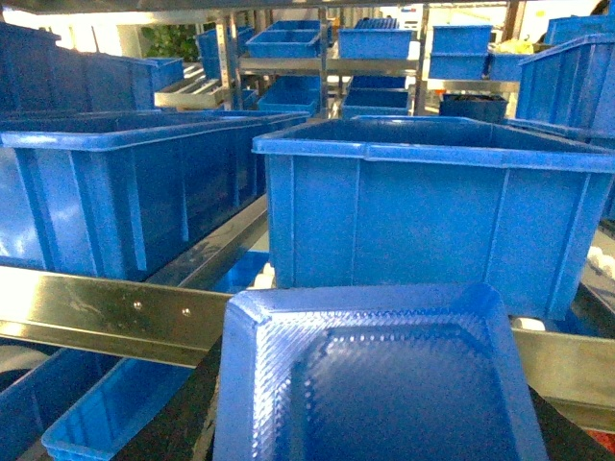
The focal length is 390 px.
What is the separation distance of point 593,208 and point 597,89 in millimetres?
489

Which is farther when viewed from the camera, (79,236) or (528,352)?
(79,236)

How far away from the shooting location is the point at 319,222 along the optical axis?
403mm

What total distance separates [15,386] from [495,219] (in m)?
0.893

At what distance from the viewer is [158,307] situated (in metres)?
0.406

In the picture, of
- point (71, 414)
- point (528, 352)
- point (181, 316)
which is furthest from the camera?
point (71, 414)

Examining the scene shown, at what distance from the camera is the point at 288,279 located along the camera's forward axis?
0.434 metres

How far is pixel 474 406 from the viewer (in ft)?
0.206

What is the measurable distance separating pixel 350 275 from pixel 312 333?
345 millimetres

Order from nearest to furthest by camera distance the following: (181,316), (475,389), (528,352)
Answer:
1. (475,389)
2. (528,352)
3. (181,316)

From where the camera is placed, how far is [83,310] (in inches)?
16.96

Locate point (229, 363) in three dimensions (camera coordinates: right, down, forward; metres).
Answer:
(-0.016, 0.023, 0.072)

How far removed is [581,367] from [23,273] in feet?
1.856

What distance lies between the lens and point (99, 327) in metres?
0.432

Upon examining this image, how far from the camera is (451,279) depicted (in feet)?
1.310

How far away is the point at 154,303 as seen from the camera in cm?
40.5

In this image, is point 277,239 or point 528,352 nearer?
point 528,352

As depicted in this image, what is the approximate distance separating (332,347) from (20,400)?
3.076 feet

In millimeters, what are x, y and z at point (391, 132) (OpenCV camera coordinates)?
(162, -234, 842)

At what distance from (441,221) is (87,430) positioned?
30.04 inches

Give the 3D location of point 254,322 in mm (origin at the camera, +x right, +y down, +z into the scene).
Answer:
(-12, 16, 76)

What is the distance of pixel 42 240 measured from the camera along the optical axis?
0.416 m

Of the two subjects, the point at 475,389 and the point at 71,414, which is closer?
the point at 475,389
